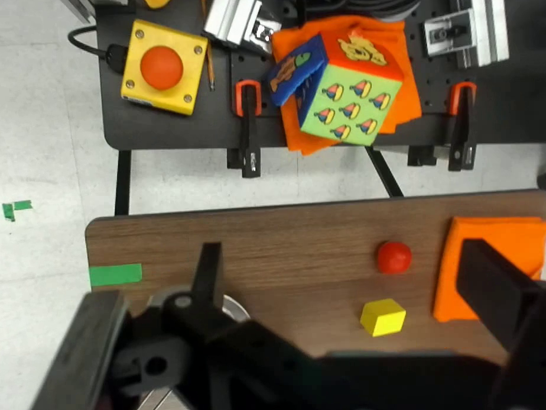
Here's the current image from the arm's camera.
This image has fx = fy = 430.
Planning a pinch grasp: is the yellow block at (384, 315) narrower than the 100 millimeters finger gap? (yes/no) Yes.
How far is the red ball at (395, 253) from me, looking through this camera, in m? 0.566 meters.
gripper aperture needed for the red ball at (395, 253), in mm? 43 millimeters.
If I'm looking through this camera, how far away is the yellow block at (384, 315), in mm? 569 millimeters.
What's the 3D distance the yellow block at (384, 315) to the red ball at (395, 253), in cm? 8.3 centimeters.
